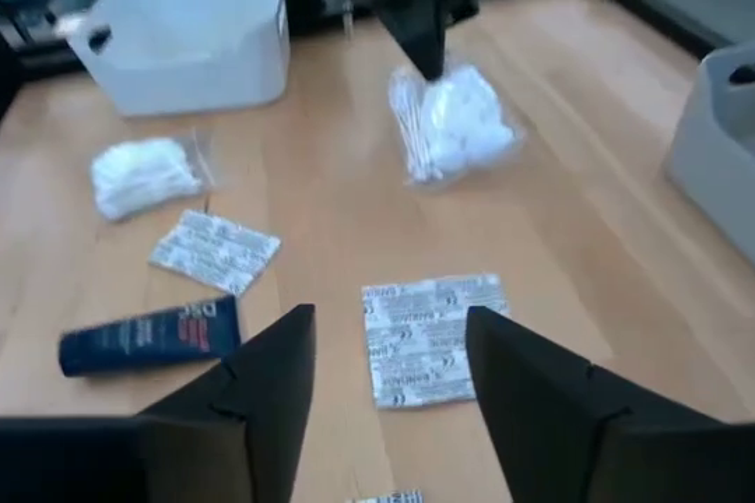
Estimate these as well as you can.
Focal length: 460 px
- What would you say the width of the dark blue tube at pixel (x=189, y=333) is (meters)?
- 0.033 m
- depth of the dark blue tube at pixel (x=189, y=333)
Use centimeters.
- 28.1 cm
